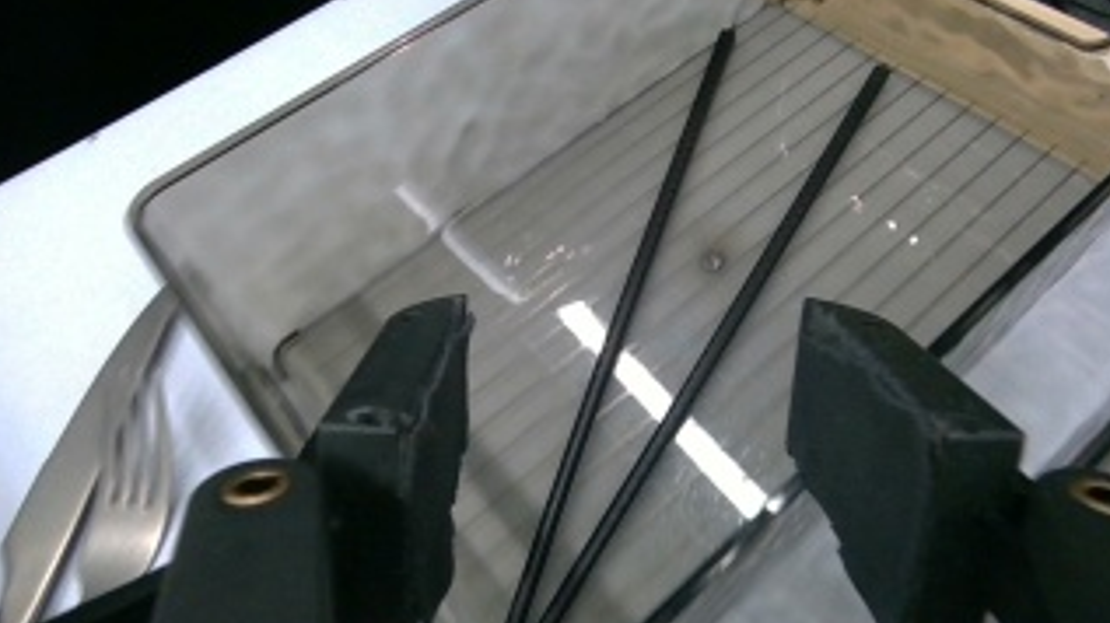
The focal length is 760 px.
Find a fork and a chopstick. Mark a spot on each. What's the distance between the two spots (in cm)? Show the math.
Fork: at (131, 498), depth ≈ 21.9 cm
Chopstick: at (667, 428), depth ≈ 21.5 cm
Offset across the image ≈ 15.6 cm
Depth offset = 21.9 - 21.5 = 0.4 cm
Straight-line distance = √(offset across the image² + depth offset²) = √(15.6² + 0.4²) = 15.6 cm
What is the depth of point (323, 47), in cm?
33.2
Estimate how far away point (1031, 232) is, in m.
0.237
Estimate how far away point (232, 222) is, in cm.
20.7
